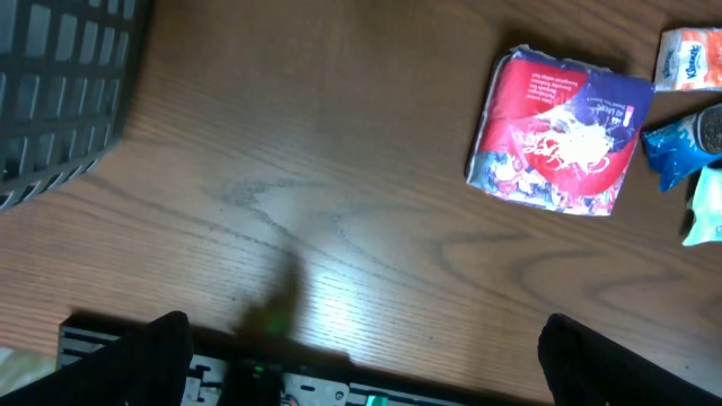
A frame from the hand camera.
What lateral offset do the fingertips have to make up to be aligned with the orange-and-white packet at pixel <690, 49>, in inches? Estimate: 11 in right.
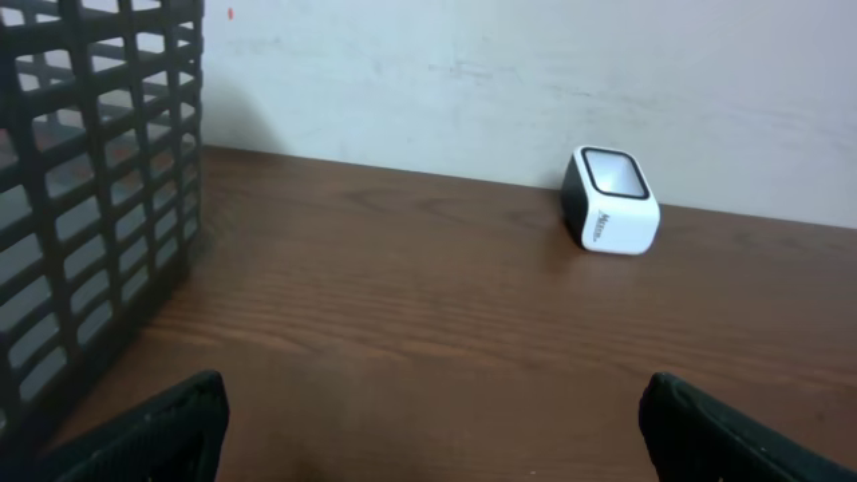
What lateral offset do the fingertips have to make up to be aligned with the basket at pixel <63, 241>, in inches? Estimate: 7 in left.
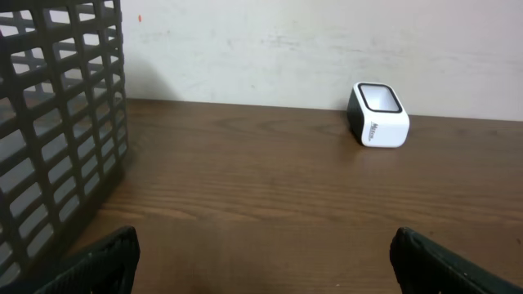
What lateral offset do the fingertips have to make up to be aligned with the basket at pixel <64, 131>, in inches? Estimate: 6 in left.
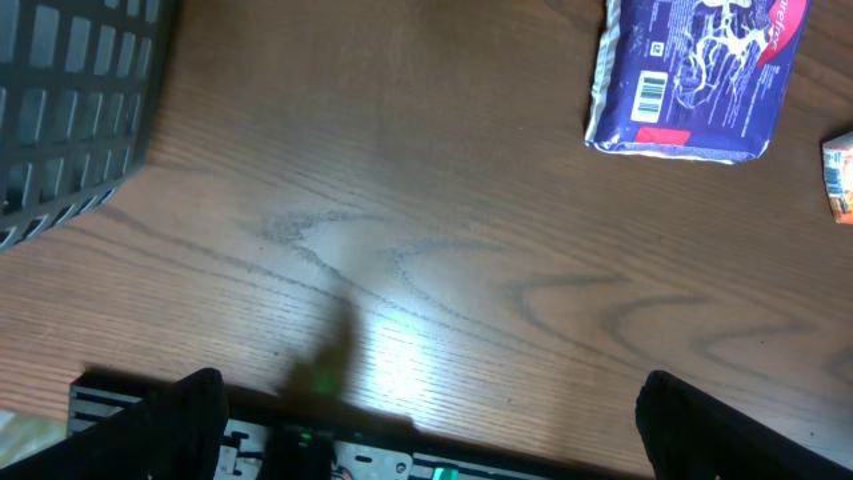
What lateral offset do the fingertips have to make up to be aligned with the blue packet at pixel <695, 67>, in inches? Estimate: 7 in right.
